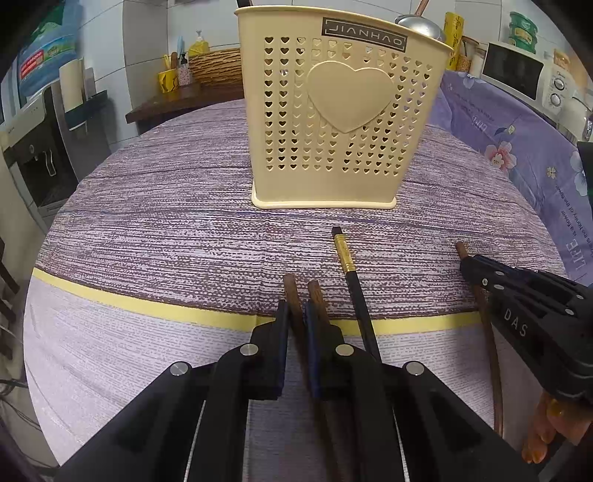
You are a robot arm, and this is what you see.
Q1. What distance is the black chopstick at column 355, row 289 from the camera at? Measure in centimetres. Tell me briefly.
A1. About 13.7 centimeters.

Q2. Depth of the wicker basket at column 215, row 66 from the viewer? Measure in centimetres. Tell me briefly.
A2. The depth is 50.0 centimeters.

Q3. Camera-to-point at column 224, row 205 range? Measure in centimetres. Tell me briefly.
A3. I'd estimate 18.6 centimeters.

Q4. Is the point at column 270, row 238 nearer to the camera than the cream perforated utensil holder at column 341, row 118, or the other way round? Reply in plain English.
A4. Going with the cream perforated utensil holder at column 341, row 118.

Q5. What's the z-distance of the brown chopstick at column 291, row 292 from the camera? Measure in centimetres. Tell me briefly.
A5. Its depth is about 13.4 centimeters.

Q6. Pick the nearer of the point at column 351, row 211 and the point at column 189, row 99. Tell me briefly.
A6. The point at column 351, row 211 is in front.

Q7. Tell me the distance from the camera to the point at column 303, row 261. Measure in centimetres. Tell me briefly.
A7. Approximately 15.3 centimeters.

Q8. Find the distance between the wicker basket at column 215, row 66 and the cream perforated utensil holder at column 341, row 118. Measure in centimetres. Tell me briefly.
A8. My estimate is 66.7 centimeters.

